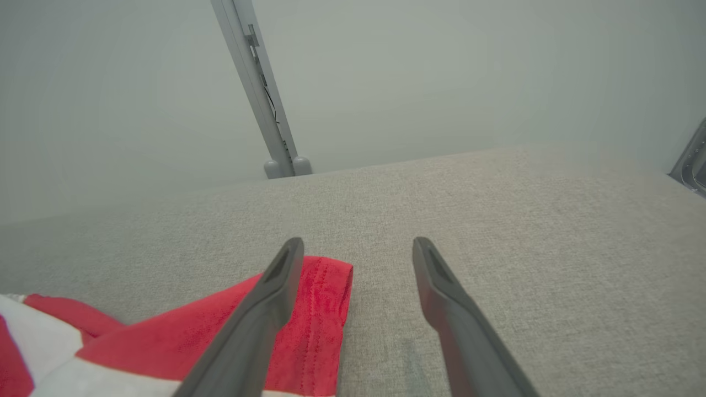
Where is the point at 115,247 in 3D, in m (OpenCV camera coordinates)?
(-0.233, 0.026, 0.263)

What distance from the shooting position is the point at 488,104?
22.11 inches

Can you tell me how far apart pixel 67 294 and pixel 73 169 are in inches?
26.20

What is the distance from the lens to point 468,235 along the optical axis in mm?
208

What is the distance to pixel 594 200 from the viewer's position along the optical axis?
0.224m

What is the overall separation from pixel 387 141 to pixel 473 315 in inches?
23.19

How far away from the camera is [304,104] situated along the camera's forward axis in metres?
0.566

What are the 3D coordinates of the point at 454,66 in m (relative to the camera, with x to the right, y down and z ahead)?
(0.197, -0.296, 0.515)

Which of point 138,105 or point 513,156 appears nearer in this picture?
point 513,156

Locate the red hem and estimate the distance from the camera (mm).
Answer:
(325,308), 143 mm

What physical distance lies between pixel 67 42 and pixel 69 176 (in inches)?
13.69

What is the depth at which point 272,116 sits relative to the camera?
596 mm

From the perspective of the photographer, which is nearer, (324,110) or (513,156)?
(513,156)

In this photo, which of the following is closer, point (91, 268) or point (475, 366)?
point (475, 366)

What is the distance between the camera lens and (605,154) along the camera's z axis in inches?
11.18

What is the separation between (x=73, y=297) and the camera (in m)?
0.214

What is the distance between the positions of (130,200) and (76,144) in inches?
6.75

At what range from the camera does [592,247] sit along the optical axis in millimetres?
186
